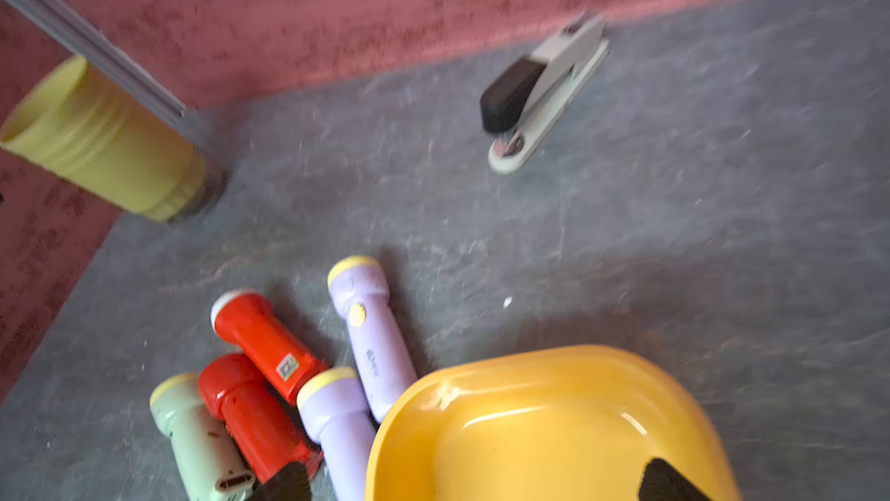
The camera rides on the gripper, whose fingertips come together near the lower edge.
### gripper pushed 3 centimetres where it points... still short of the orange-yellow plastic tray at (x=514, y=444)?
Yes

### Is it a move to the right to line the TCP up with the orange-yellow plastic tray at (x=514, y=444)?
Yes

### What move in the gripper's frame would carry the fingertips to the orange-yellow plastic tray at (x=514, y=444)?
Right 2.5 centimetres, then down 7.4 centimetres, then forward 7.6 centimetres

